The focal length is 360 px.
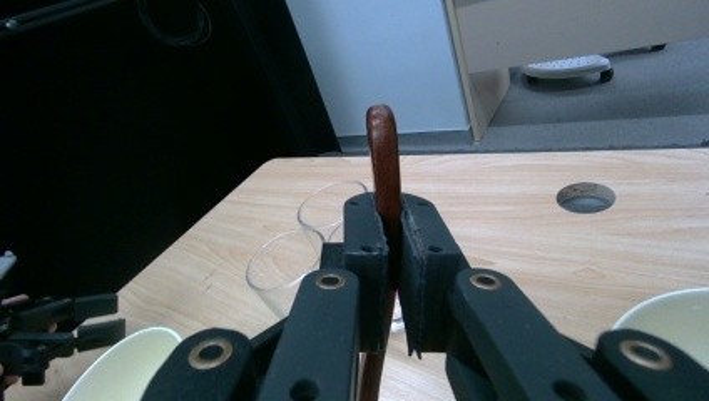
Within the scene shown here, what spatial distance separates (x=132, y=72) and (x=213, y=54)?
34.8cm

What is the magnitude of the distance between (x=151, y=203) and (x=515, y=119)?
1571 mm

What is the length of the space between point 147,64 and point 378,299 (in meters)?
1.534

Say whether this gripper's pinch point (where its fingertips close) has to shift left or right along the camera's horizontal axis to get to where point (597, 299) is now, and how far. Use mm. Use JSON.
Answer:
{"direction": "right", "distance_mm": 175}

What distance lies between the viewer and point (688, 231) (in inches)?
11.39

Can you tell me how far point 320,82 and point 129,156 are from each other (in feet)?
3.146

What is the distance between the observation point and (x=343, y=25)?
1591 mm

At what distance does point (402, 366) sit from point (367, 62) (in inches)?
61.77

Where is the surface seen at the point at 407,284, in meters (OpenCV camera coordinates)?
(0.013, 0.020, 0.085)

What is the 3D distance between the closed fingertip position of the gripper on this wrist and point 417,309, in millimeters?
39

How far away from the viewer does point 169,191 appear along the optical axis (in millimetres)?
1406

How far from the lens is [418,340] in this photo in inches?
3.16

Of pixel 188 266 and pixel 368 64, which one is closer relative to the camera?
pixel 188 266

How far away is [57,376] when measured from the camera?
424 millimetres

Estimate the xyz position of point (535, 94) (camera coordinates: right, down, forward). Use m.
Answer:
(0.892, -0.519, 1.765)

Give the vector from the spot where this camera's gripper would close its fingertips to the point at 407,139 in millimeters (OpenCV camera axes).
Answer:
(256, -306, 1673)

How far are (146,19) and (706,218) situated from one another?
61.82 inches

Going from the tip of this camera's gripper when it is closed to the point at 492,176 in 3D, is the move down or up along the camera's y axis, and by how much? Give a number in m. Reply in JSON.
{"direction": "up", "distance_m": 0.036}

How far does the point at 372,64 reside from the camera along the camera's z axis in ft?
5.405

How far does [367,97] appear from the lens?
1.784 meters

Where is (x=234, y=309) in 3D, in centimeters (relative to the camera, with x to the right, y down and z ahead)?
(-13.2, 12.3, 40.6)

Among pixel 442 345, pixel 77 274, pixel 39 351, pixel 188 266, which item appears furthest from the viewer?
pixel 77 274

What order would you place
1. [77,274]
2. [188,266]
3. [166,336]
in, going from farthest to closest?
[77,274] → [188,266] → [166,336]

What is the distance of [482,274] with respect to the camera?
72 mm

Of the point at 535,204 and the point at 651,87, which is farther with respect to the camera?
the point at 651,87

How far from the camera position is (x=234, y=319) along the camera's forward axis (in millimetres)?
393
